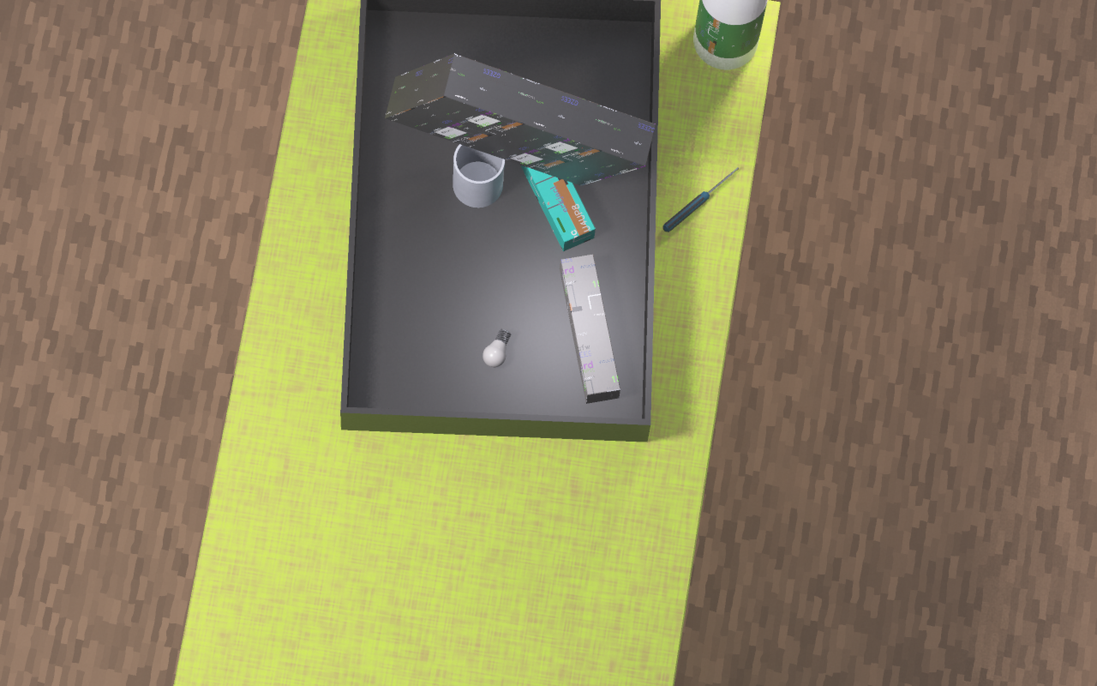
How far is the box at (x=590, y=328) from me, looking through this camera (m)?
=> ~5.41 meters
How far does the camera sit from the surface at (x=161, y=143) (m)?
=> ~6.21 meters
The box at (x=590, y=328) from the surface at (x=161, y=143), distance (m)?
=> ~1.06 meters
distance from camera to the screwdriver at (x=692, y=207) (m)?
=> ~5.50 meters
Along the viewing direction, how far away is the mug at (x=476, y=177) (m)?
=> ~5.51 meters
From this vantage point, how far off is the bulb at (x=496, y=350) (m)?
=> ~5.40 meters
